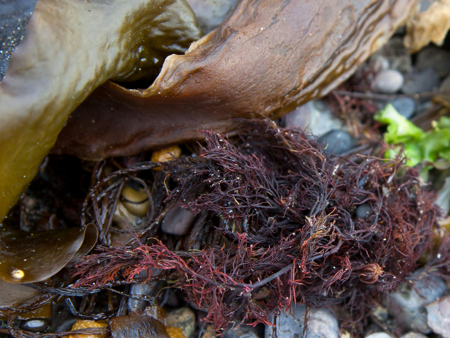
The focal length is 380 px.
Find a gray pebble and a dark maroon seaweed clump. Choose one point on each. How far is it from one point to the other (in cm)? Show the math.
Gray pebble: at (415, 302), depth ≈ 20.3 cm
Dark maroon seaweed clump: at (282, 228), depth ≈ 17.7 cm
Difference across the image ≈ 8.6 cm
Depth difference = 20.3 − 17.7 = 2.6 cm
Total distance = √(difference across the image² + depth difference²) = √(8.6² + 2.6²) = 9.0 cm
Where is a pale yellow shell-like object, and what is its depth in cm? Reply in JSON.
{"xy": [135, 201], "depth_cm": 20.0}
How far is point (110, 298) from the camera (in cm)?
19.2
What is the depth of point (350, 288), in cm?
19.3
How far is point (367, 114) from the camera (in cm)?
24.4
